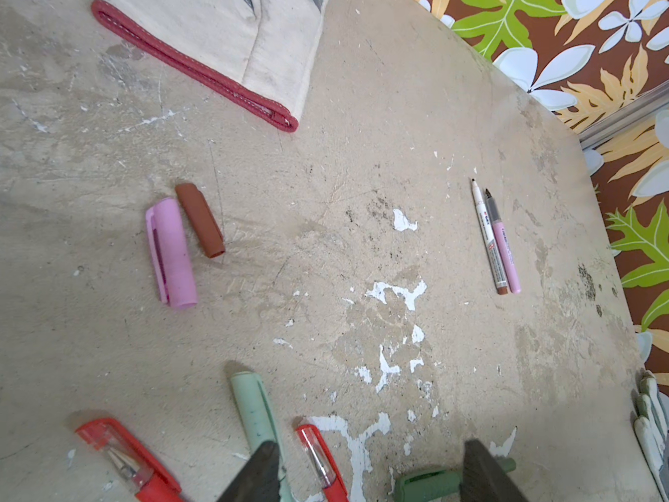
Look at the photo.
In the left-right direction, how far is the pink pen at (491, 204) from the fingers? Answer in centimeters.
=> 14.5 cm right.
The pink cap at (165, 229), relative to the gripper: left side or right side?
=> Left.
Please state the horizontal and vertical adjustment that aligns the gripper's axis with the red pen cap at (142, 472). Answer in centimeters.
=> 10.4 cm left / 5.7 cm down.
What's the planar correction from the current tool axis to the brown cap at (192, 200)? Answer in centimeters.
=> 10.3 cm left / 3.4 cm up.
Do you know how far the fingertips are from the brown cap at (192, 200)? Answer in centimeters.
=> Approximately 16.8 cm.
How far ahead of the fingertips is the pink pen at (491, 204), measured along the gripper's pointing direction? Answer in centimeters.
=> Approximately 33.4 cm.
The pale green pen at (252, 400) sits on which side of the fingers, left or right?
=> Left.
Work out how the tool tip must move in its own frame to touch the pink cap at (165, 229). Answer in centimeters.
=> 11.1 cm left / 2.5 cm up / 11.0 cm forward.
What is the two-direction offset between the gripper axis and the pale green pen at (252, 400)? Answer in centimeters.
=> 6.5 cm left / 5.3 cm down.
